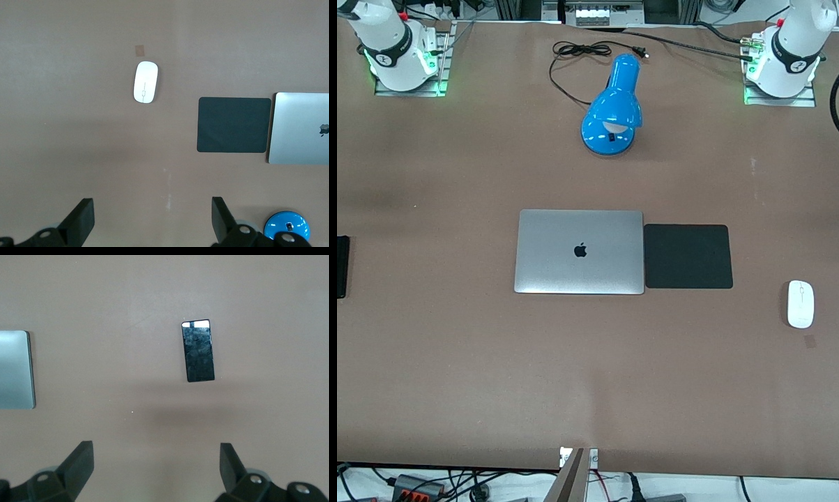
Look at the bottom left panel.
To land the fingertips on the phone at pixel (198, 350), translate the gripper eighty millimetres right, sixty-one millimetres up and three hundred ninety-nine millimetres forward.
